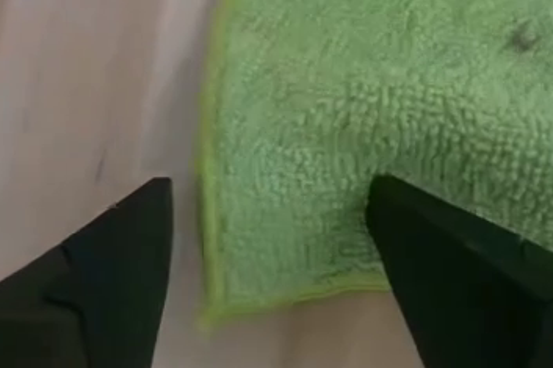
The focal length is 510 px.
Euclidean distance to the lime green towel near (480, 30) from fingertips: 2 in
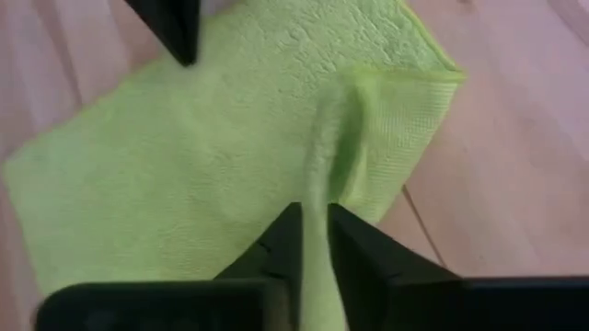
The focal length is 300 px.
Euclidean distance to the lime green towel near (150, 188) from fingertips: 5 in
